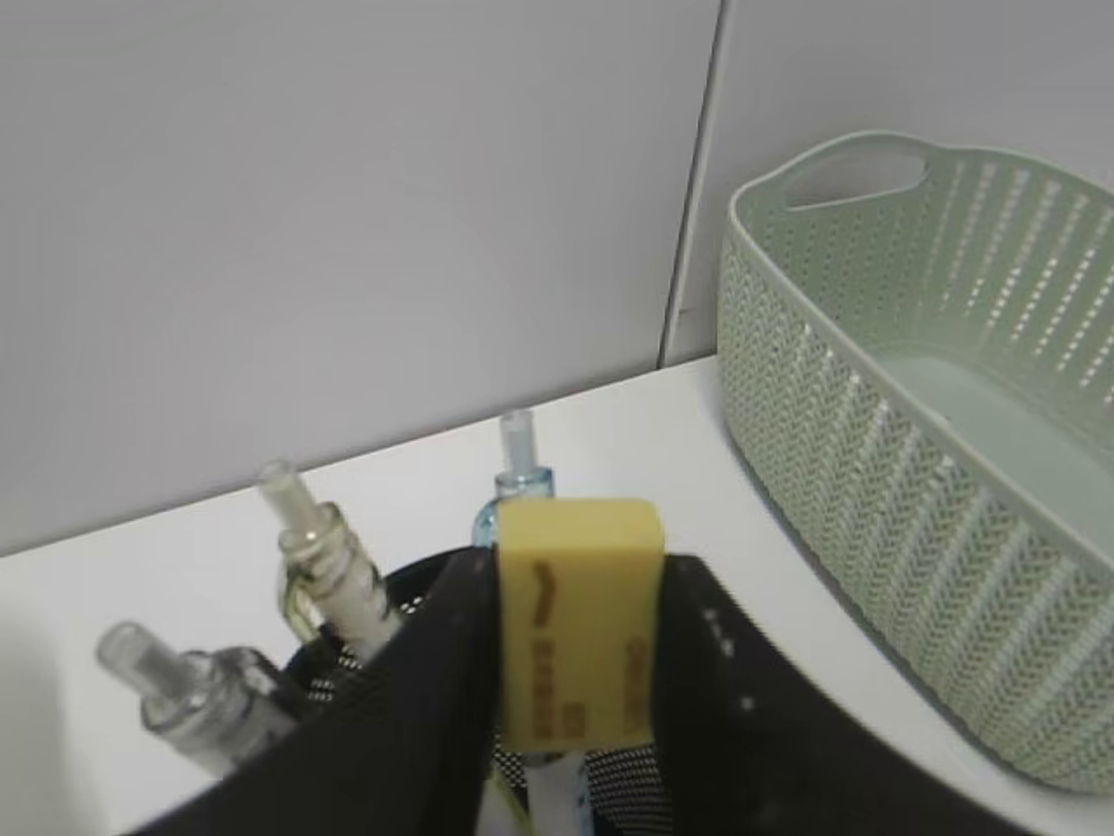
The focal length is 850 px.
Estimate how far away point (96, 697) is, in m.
0.235
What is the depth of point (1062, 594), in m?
0.188
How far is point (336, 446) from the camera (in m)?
0.308
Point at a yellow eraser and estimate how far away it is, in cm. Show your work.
Pixel: (575, 617)
Endpoints: (581, 500), (581, 751)
Size in the image = 751 - 500 = 251 px
Physical size ≈ 3.3 cm
Distance = focal length · physical size / size in the image = 850 · 3.3 / 251 = 11.2 cm
